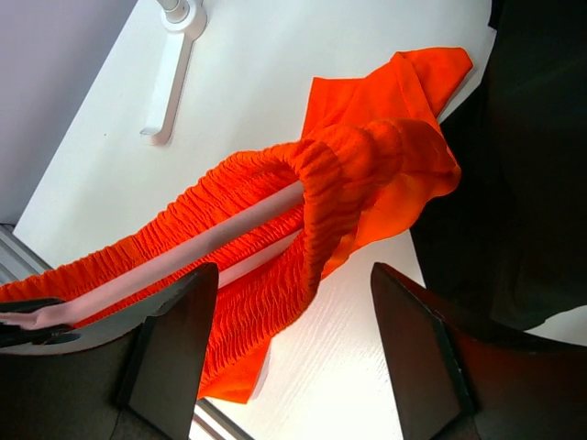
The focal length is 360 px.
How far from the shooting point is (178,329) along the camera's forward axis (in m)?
0.100

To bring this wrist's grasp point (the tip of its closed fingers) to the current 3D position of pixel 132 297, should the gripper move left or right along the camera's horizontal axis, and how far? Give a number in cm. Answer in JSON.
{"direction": "left", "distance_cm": 6.5}

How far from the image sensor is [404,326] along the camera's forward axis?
10.4 cm

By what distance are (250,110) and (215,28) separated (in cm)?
13.9

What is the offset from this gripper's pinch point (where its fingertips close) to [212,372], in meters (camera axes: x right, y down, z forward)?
(-0.040, 0.054, 0.027)

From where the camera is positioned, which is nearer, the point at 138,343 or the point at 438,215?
the point at 138,343

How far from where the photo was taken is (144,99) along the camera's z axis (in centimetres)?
51.8

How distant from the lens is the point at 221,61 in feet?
1.607

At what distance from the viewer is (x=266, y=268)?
18.1 cm

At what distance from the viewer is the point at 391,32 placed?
0.428 m

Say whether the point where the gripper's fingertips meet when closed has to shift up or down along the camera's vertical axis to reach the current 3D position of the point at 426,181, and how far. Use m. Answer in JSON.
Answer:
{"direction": "up", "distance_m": 0.038}

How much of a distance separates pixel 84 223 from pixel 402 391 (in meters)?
0.542

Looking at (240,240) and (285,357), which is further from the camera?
(285,357)

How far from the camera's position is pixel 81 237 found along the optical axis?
1.713ft

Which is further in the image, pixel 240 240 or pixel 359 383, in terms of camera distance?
pixel 359 383

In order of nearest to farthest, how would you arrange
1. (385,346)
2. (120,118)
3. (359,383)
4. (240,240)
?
(385,346), (240,240), (359,383), (120,118)

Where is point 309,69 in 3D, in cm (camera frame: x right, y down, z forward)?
(1.5, -19.5, 45.2)

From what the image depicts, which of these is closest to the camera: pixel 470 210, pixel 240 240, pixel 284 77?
pixel 240 240

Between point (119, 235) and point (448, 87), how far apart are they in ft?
1.518

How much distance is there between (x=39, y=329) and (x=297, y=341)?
1.059 ft

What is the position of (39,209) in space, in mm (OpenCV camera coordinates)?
(-399, -23, 551)

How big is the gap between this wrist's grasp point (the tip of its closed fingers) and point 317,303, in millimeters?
277

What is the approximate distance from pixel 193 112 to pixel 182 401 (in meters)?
0.453

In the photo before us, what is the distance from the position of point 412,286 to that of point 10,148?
25.31 inches

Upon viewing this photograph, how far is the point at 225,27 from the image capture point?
1.621 ft

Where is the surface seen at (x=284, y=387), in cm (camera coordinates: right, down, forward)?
(-1.5, 19.0, 41.6)

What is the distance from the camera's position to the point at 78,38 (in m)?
0.530
